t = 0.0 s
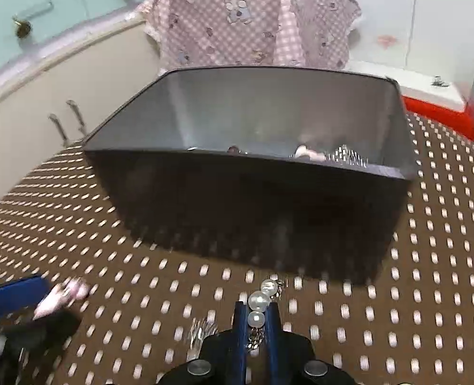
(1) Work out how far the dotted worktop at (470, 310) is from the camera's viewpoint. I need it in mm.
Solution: 104 mm
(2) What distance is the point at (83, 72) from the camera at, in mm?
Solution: 700 mm
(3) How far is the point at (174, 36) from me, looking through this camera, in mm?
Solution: 899 mm
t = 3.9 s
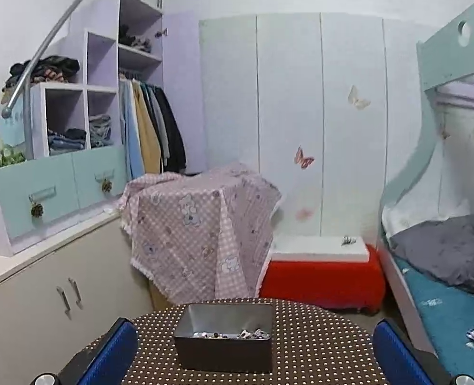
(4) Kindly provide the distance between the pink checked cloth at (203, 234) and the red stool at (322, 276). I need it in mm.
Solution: 729 mm
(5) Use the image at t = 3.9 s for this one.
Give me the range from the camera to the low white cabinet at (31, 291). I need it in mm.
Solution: 709 mm
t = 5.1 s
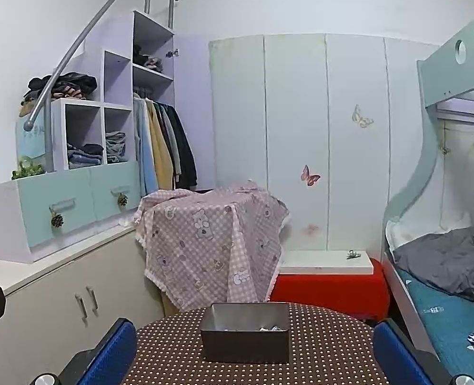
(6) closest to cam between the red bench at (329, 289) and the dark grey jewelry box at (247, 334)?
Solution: the dark grey jewelry box
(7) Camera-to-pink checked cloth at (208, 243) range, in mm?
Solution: 1246 mm
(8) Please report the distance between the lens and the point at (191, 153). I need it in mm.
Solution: 1825 mm
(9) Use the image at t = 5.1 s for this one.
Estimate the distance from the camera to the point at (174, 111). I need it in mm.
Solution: 1753 mm
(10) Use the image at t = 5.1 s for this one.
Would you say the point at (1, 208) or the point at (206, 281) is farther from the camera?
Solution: the point at (206, 281)
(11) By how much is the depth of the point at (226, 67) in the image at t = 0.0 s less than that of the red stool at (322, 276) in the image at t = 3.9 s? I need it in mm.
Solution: 1323 mm
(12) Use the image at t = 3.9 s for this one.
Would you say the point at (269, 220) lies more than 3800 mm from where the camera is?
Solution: no
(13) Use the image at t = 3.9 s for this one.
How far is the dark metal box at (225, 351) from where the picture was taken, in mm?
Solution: 361 mm
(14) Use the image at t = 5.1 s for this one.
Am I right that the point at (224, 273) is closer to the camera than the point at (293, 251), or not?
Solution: yes
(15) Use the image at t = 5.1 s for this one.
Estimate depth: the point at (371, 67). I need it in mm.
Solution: 1622 mm
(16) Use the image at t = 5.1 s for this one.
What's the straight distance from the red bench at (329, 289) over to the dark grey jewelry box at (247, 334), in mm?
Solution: 1255 mm
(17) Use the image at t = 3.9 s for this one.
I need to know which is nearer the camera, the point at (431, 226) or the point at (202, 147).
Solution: the point at (431, 226)
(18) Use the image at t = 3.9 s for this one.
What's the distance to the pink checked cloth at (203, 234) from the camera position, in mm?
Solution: 1183 mm
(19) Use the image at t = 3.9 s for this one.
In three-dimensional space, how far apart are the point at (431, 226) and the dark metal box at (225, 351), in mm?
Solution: 1468 mm
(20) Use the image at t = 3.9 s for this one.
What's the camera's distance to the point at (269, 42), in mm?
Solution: 1657 mm
